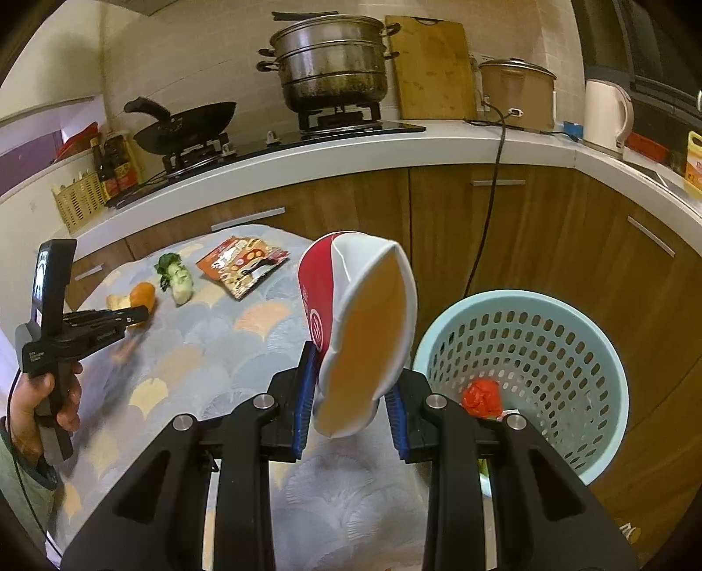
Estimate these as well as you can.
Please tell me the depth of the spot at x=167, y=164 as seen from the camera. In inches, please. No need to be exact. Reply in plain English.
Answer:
Somewhere near 24 inches.
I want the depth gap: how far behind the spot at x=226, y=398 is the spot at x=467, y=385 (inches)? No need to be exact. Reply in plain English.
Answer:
Something like 8 inches.
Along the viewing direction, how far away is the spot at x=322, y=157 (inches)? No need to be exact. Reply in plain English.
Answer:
Roughly 16 inches.
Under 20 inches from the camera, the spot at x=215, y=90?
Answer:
No.
